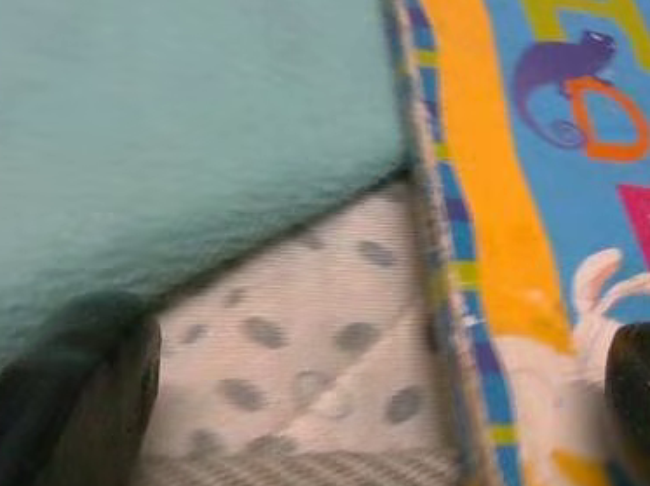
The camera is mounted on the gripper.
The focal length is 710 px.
**the depth at point column 25, row 262?
1. 16.5 centimetres
2. 10.1 centimetres**
2.

**Point column 126, row 452 or point column 175, row 178: which one is farther away from the camera?
1. point column 175, row 178
2. point column 126, row 452**
1.

**Work out how far point column 283, row 168 is from the camera's viewpoint.
1. 12.0 centimetres
2. 6.6 centimetres
3. 3.6 centimetres**
1.

**Can you measure point column 25, row 262 to point column 544, row 159?
1. 8.7 centimetres
2. 2.6 centimetres
3. 4.8 centimetres
4. 15.7 centimetres**
1.

